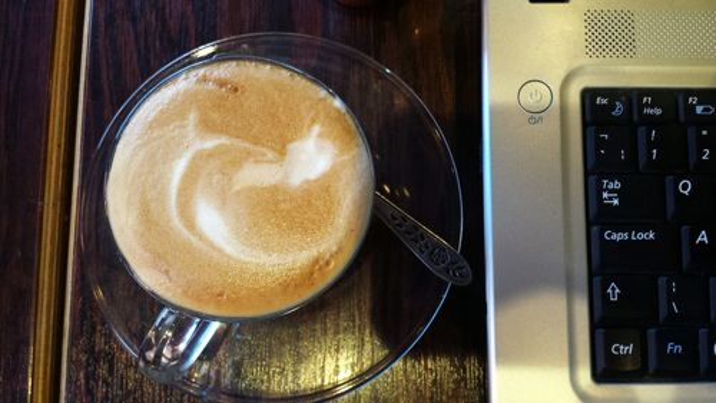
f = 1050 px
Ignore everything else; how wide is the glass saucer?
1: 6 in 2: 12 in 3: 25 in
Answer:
1
